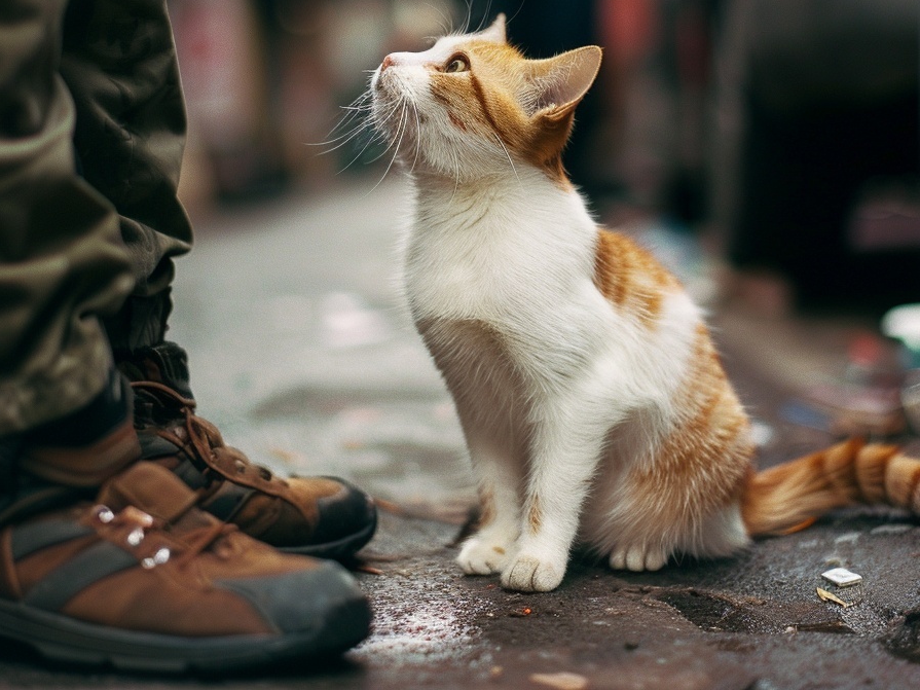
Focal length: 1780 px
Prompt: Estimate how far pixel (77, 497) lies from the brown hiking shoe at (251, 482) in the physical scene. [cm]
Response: About 14.1 cm

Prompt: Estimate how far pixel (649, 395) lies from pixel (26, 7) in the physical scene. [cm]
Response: About 44.9 cm

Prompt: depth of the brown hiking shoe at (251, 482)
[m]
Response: About 1.072 m

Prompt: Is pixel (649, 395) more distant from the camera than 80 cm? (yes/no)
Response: Yes

